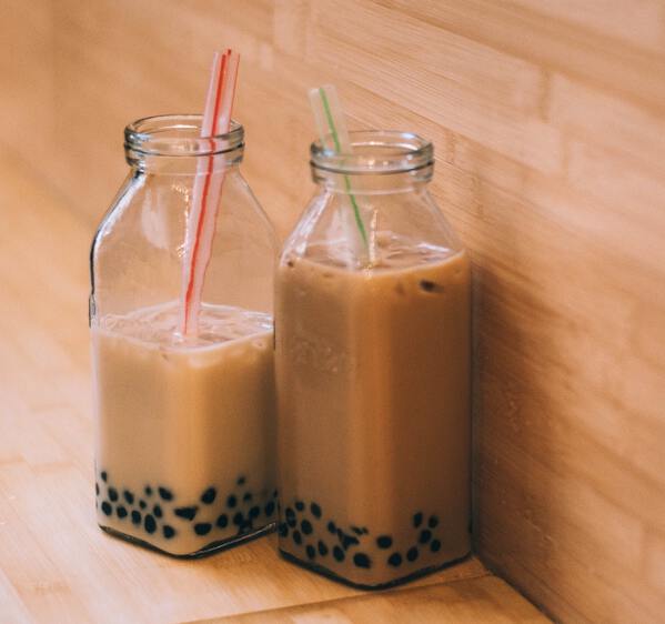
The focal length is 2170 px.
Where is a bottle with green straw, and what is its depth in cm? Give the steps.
Position in the image: (373, 362)
Edges: (329, 87), (378, 584)
Span in the image = sqrt((378 - 329)**2 + (584 - 87)**2) = 499 px
Real span ~ 19.5 cm
Distance from the camera = focal length * real span / span in the image = 2170 * 19.5 / 499 = 84.8 cm
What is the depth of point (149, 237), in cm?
89.6
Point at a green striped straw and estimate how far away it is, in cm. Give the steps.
Position in the image: (336, 136)
Edges: (321, 87), (368, 247)
Span in the image = sqrt((368 - 321)**2 + (247 - 87)**2) = 167 px
Real span ~ 6.4 cm
Distance from the camera = focal length * real span / span in the image = 2170 * 6.4 / 167 = 83.2 cm
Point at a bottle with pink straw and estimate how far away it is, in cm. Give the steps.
Position in the image: (183, 339)
Edges: (183, 552), (219, 54)
Span in the image = sqrt((219 - 183)**2 + (552 - 54)**2) = 499 px
Real span ~ 20.6 cm
Distance from the camera = focal length * real span / span in the image = 2170 * 20.6 / 499 = 89.6 cm
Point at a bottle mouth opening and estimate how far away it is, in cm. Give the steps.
Position in the image: (375, 153)
Edges: (311, 158), (433, 149)
Span in the image = sqrt((433 - 311)**2 + (158 - 149)**2) = 122 px
Real span ~ 4.7 cm
Distance from the camera = focal length * real span / span in the image = 2170 * 4.7 / 122 = 83.6 cm
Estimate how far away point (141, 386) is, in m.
0.883
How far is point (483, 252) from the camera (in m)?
0.864
